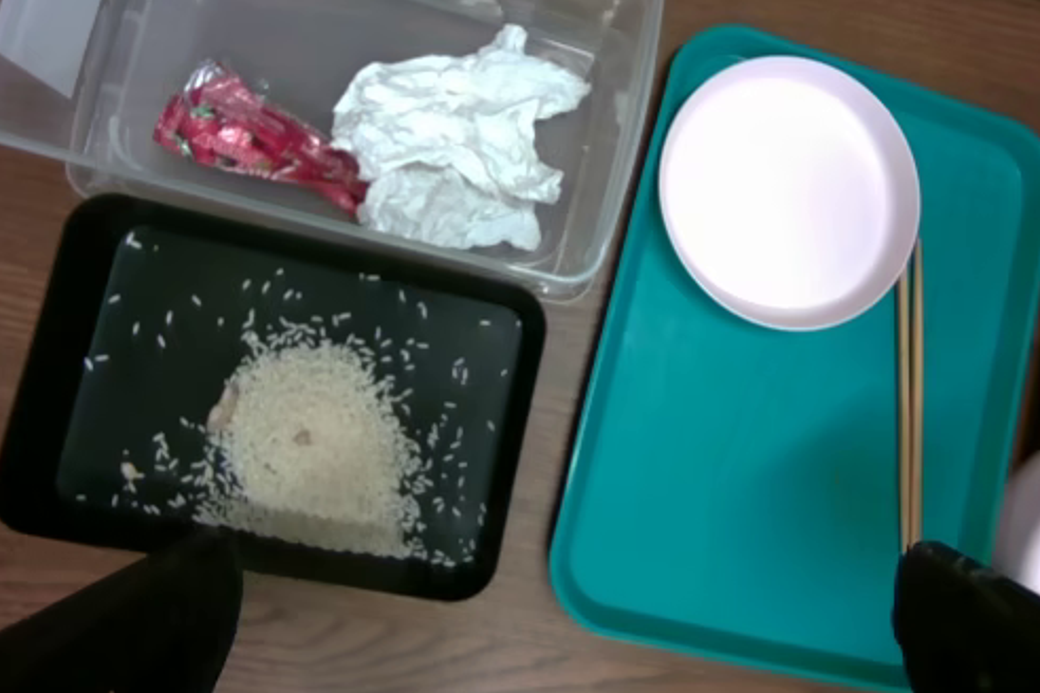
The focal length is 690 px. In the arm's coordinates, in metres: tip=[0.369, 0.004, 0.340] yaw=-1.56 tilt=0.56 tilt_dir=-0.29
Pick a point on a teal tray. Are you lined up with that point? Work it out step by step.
Teal tray: at (726, 548)
Where the gripper would land: (466, 420)
Gap right in the picture ≈ 0.173 m
Gap up in the picture ≈ -0.086 m
Picture right, in the arm's axes = (cos(yaw), sin(yaw)) = (cos(-1.56), sin(-1.56)) = (0.011, -1.000)
Picture up, in the arm's axes = (-sin(yaw), cos(yaw)) = (1.000, 0.011)
Move = gap right × picture right + gap up × picture up = 0.173 × (0.011, -1.000) + (-0.086) × (1.000, 0.011) = (-0.084, -0.174) m
Target = tip + move = (0.369, 0.004) + (-0.084, -0.174) = (0.285, -0.170) m
Length of the move = √((-0.084)² + (-0.174)²) = 0.193 m
Lined up (within 0.02 m)? 0.193 ≥ 0.02, so no
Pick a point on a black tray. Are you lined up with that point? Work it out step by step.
Black tray: at (96, 404)
Where the gripper would land: (466, 420)
Gap right in the picture ≈ -0.215 m
Gap up in the picture ≈ 0.009 m
Picture right, in the arm's axes = (cos(yaw), sin(yaw)) = (cos(-1.56), sin(-1.56)) = (0.011, -1.000)
Picture up, in the arm's axes = (-sin(yaw), cos(yaw)) = (1.000, 0.011)
Move = gap right × picture right + gap up × picture up = -0.215 × (0.011, -1.000) + 0.009 × (1.000, 0.011) = (0.007, 0.215) m
Target = tip + move = (0.369, 0.004) + (0.007, 0.215) = (0.376, 0.219) m
Length of the move = √(0.007² + 0.215²) = 0.215 m
Lined up (within 0.02 m)? 0.215 ≥ 0.02, so no
